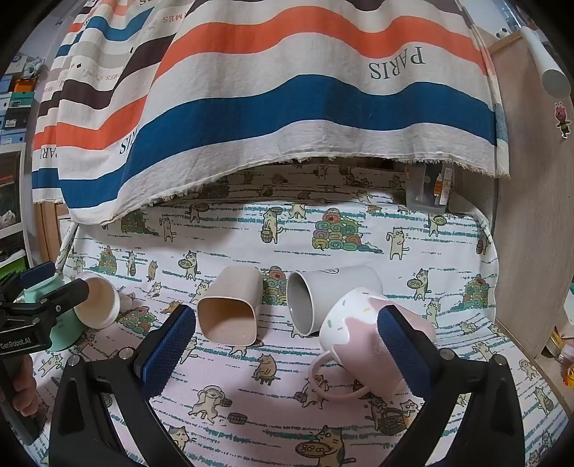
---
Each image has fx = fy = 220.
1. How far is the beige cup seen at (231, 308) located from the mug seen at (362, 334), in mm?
193
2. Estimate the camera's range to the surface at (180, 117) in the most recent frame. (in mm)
218
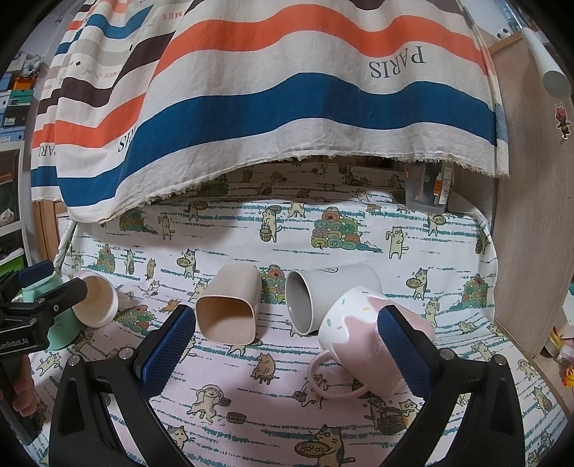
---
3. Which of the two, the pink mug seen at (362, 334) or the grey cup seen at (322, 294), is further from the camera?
grey cup
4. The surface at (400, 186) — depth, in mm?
432
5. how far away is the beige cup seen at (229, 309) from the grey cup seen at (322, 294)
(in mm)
137
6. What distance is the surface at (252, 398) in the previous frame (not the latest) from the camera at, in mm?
167
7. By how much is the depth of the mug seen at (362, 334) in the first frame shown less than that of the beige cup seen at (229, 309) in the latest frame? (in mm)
127
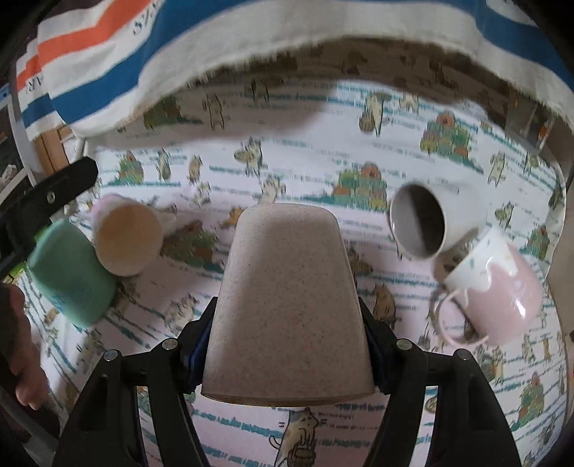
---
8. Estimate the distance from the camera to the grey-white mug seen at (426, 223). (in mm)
235
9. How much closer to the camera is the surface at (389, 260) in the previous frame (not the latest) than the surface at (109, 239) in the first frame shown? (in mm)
64
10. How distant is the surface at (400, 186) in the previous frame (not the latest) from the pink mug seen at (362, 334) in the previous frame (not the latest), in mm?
382
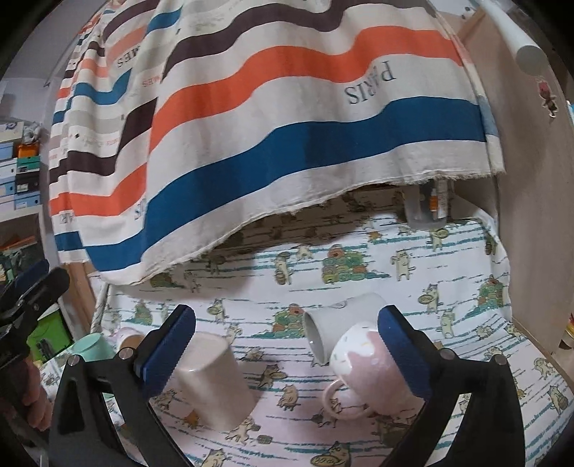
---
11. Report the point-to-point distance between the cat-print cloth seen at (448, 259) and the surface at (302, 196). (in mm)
262
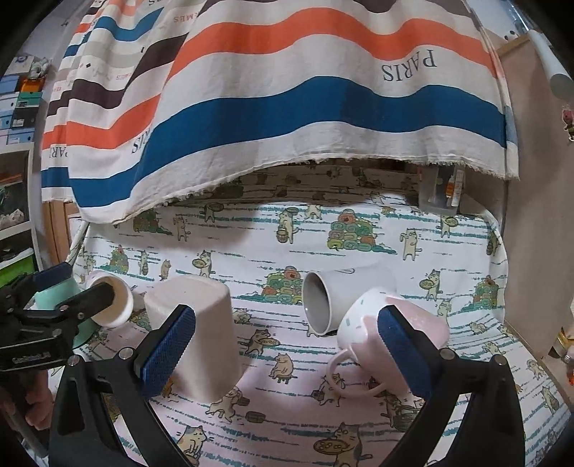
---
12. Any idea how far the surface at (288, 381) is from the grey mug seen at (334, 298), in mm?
102
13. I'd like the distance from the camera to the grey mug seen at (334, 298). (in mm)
233
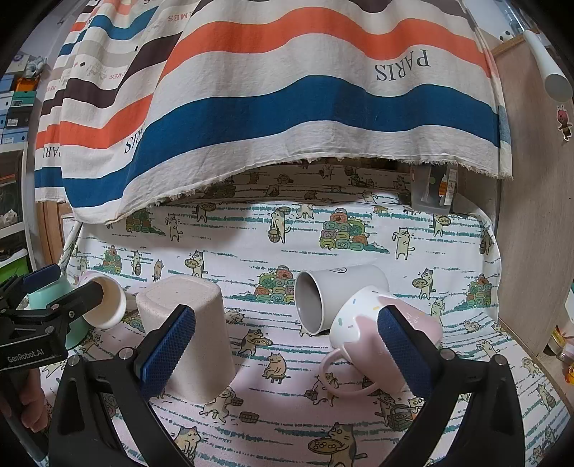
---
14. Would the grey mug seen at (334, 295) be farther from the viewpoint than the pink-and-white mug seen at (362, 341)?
Yes
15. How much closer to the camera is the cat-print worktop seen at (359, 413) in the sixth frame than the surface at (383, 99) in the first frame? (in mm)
137
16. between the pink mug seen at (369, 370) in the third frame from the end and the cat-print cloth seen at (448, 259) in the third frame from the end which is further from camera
cat-print cloth
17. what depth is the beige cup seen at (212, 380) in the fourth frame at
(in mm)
172
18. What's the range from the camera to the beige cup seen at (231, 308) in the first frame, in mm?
295
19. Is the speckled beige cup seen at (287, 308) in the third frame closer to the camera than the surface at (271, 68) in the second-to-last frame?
Yes
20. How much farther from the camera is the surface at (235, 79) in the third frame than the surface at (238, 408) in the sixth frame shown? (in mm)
58
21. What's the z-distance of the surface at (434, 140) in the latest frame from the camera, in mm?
225
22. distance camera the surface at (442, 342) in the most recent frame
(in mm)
225
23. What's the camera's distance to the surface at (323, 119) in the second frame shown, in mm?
230
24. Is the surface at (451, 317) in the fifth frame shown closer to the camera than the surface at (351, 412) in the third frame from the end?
No
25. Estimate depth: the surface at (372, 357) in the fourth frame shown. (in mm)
177
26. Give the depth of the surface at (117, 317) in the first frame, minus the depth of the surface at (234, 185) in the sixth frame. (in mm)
-208
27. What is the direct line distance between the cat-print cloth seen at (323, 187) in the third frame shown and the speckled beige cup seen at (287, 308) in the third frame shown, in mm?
227
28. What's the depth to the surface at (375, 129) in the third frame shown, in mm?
217
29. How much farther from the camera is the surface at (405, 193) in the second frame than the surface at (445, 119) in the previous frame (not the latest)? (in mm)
123
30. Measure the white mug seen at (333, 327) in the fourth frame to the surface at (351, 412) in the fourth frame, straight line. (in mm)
111
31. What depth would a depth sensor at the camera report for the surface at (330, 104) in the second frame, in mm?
228
